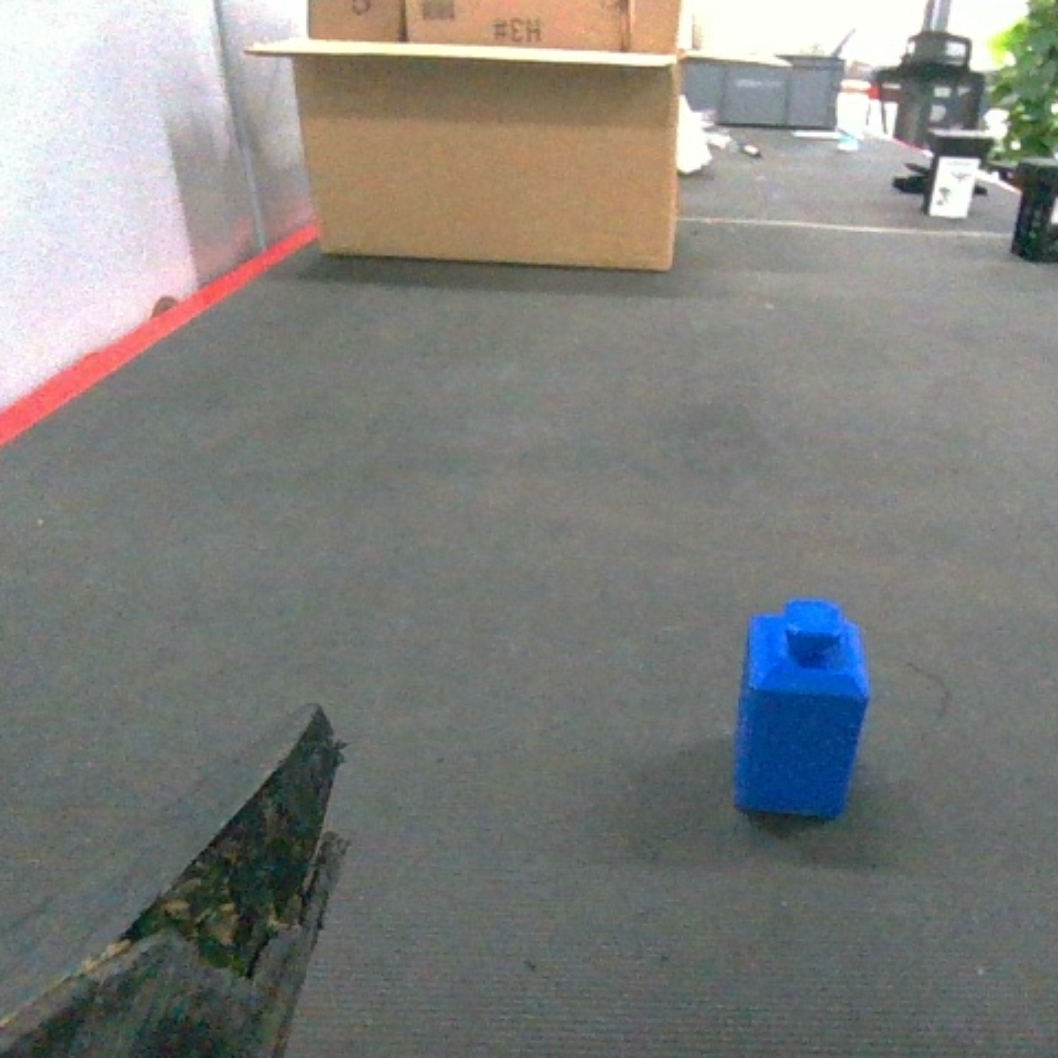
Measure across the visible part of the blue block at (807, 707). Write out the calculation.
Actual size ≈ 4.7 cm
Endpoints: (739, 701), (864, 713)
Size in pixels = √((864 − 739)² + (713 − 701)²) = 126 px
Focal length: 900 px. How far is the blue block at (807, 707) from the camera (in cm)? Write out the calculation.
Depth = focal length × actual size / size in pixels = 900 × 4.7 / 126 = 33.6 cm
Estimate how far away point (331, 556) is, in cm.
52.8
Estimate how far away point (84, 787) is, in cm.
36.8
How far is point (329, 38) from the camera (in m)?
1.045
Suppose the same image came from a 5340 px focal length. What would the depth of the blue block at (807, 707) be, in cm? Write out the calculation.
Depth = focal length × actual size / size in pixels = 5340 × 4.7 / 126 = 199.2 cm
